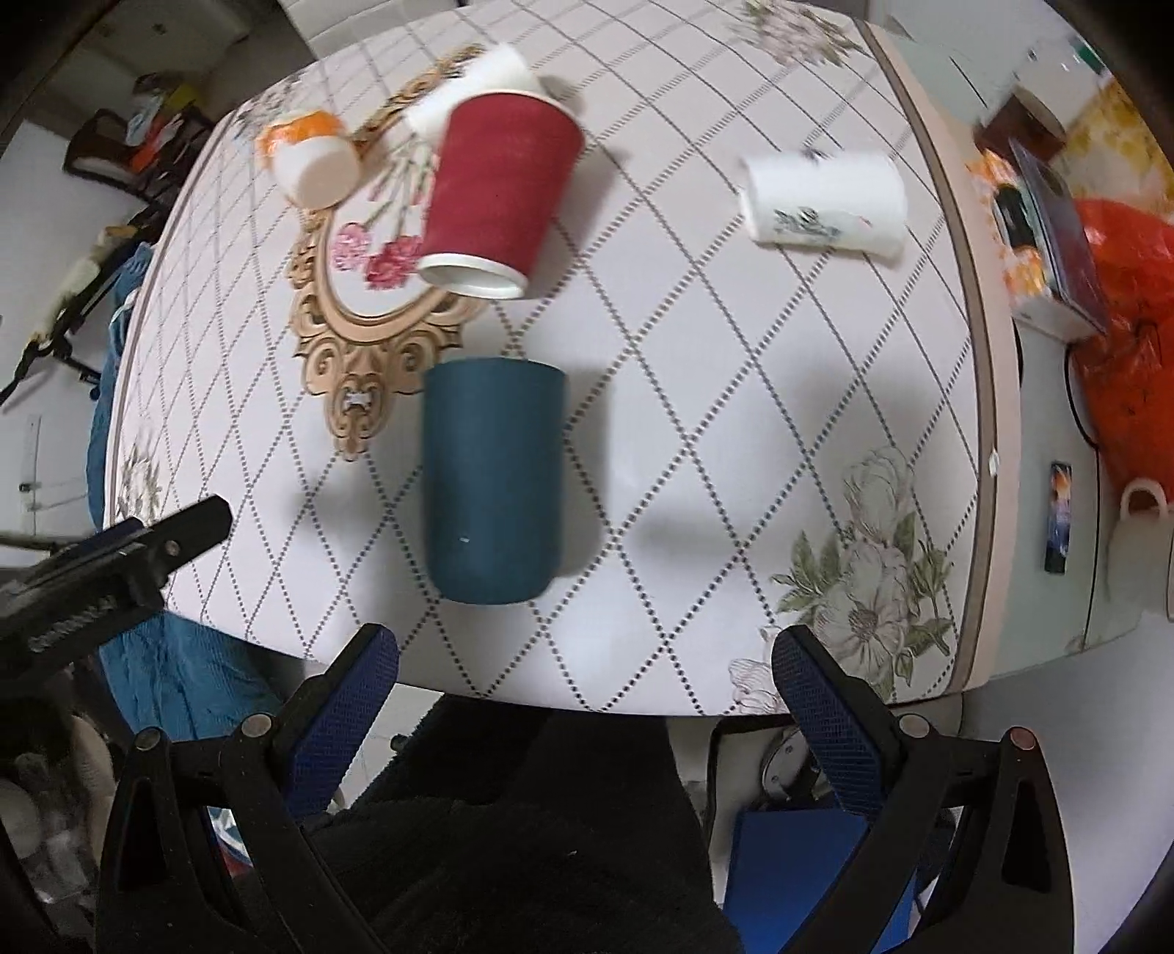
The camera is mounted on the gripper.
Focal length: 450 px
The real width of the dark teal cup at <494, 485> is roughly six centimetres.
Along its longest axis, the dark teal cup at <494, 485> measures eleven centimetres.
Measured point to point, the white printed cup at <826, 202> and the red ribbed paper cup at <500, 195> are seventeen centimetres apart.
